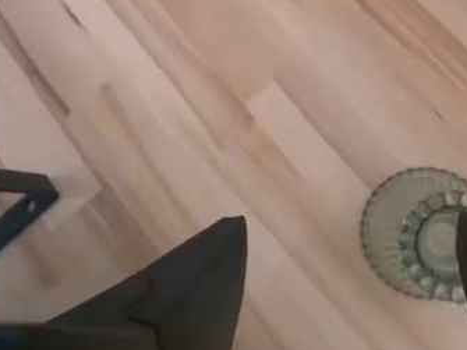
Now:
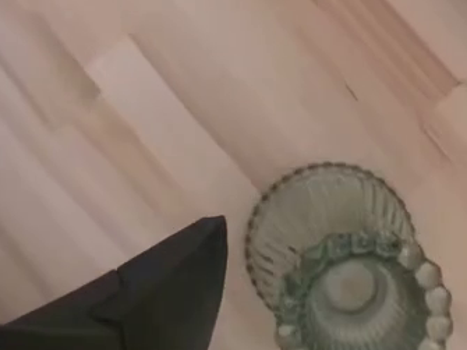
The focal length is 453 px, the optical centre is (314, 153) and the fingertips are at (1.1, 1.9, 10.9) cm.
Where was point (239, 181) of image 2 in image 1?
[354, 182]
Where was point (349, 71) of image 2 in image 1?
[435, 99]
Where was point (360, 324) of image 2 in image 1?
[453, 263]
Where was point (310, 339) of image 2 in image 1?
[429, 271]
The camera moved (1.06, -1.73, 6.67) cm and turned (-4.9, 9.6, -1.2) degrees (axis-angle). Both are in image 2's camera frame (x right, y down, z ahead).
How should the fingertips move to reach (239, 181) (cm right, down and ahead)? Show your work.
Match in image 1: (354, 182)
Lens distortion: small
With the camera's turn undone = (354, 182) rotated by (4.9, -9.6, 1.2) degrees = (278, 143)
Disparity in x = 278 - 239 = 39 px
Pixels from centre = 278 - 314 = -36 px
Depth = (focal length × move right - pixels from centre × move ahead) / disparity = (453 × 1.06 - (-36) × 6.67) / 39 = (480.18 - (-240.12)) / 39 = 720.3 / 39 = 18.5 cm
Right of the camera = (x - centre x) × depth / focal length = (239 - 314) × 18.5 / 453 = -3.1 cm
Down from the camera = (y - centre y) × depth / focal length = (181 - 153) × 18.5 / 453 = 1.1 cm
From the fingertips = (right, down, depth) - fingertips = (-3.1, 1.1, 18.5) - (1.1, 1.9, 10.9) = (-4.2, -0.8, 7.6) cm
Is that point where the fingertips would close? no
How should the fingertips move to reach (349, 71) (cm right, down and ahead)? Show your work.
Match in image 1: (435, 99)
Lens distortion: small
With the camera's turn undone = (435, 99) rotated by (4.9, -9.6, 1.2) degrees = (359, 63)
Disparity in x = 359 - 349 = 10 px
Pixels from centre = 359 - 314 = 45 px
Depth = (focal length × move right - pixels from centre × move ahead) / disparity = (453 × 1.06 - 45 × 6.67) / 10 = (480.18 - 300.15) / 10 = 180.03 / 10 = 18.0 cm
Right of the camera = (x - centre x) × depth / focal length = (349 - 314) × 18.0 / 453 = 1.4 cm
Down from the camera = (y - centre y) × depth / focal length = (71 - 153) × 18.0 / 453 = -3.3 cm
From the fingertips = (right, down, depth) - fingertips = (1.4, -3.3, 18.0) - (1.1, 1.9, 10.9) = (0.3, -5.2, 7.1) cm
Is that point where the fingertips would close? no
